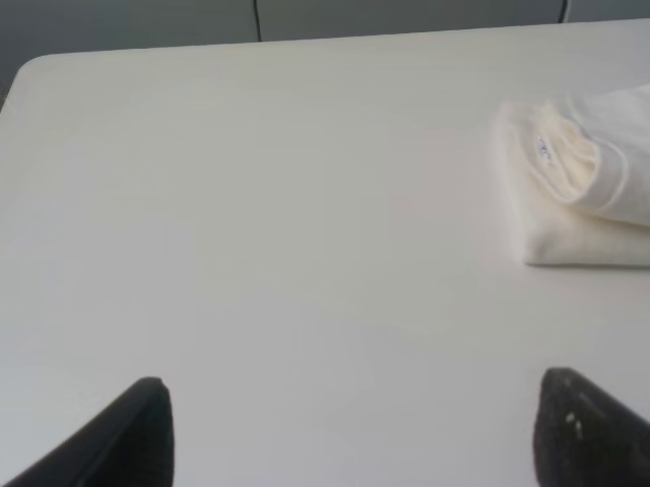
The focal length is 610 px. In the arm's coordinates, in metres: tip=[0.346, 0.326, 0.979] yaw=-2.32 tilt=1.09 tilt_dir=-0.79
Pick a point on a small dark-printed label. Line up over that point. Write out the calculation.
Small dark-printed label: pixel (544, 153)
Where the gripper would land: below the image
Error right in the image ≈ 0.185 m
Error up in the image ≈ 0.317 m
Image right, in the arm's axes = (cos(yaw), sin(yaw)) = (cos(-2.32), sin(-2.32)) = (-0.681, -0.732)
Image up, in the arm's axes = (-sin(yaw), cos(yaw)) = (0.732, -0.681)
Move = error right * image right + error up * image up = 0.185 * (-0.681, -0.732) + 0.317 * (0.732, -0.681) = (0.106, -0.351) m
New position = tip + move = (0.346, 0.326) + (0.106, -0.351) = (0.452, -0.025) m
Length of the move = sqrt(0.106^2 + (-0.351)^2) = 0.367 m
Lined up already (within 0.02 m)? 0.367 >= 0.02, so no
